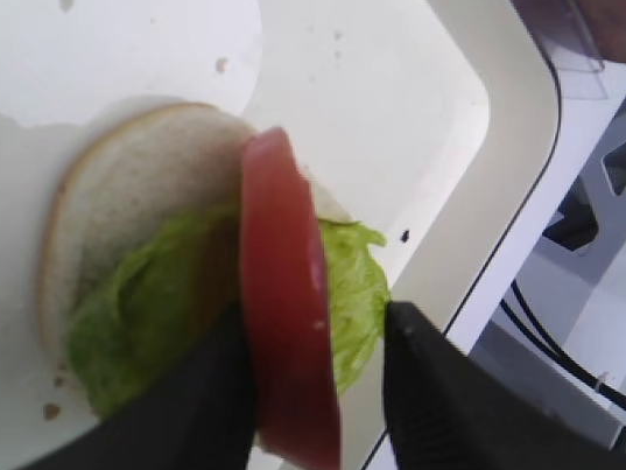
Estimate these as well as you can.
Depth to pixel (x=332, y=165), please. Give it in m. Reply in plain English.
Around 0.184 m.
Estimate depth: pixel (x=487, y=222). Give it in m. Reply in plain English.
Estimated at 0.211 m.
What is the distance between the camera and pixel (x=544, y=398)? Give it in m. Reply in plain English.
It's 0.364 m away.
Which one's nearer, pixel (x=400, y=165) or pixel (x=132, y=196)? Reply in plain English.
Pixel (x=132, y=196) is closest.
